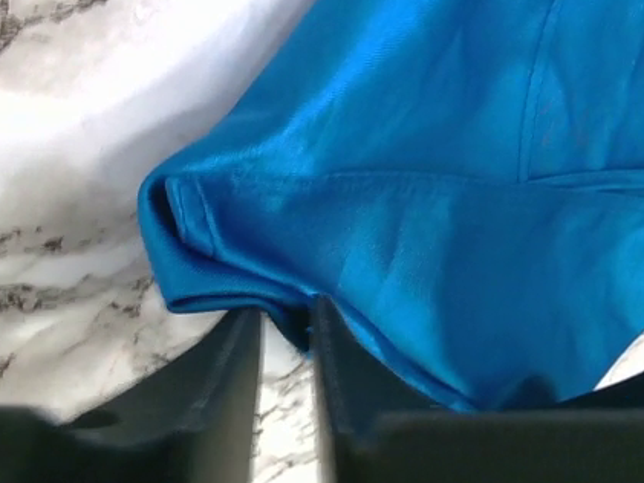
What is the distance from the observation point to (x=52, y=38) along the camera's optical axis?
13.0cm

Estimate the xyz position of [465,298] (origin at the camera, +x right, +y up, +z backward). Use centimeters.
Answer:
(5.4, -2.2, -22.7)

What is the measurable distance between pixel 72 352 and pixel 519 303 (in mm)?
170

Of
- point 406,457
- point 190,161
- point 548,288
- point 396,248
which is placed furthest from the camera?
point 548,288

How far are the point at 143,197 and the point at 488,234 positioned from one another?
0.430 feet

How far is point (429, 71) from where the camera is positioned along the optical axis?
178 mm

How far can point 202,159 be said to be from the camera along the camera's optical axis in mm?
145

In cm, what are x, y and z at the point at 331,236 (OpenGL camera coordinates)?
(0.3, 0.2, -18.3)

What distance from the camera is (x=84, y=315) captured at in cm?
15.9

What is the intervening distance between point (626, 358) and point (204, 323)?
234 millimetres

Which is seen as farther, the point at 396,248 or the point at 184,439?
the point at 396,248

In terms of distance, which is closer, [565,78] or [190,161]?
[190,161]

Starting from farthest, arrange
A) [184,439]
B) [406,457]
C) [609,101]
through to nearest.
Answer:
[609,101] → [184,439] → [406,457]

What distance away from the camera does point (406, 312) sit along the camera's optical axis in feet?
0.70

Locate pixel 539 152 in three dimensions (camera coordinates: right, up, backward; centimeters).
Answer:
(7.9, 3.2, -21.7)

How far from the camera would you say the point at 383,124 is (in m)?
0.18

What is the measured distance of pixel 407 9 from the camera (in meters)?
0.16

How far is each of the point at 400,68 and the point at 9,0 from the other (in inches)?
3.89

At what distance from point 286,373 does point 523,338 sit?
11.0 cm

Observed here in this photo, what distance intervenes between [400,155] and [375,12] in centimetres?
4.8

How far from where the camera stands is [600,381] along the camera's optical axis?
0.30 metres

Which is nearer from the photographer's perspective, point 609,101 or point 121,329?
point 121,329

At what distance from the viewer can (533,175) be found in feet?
0.72
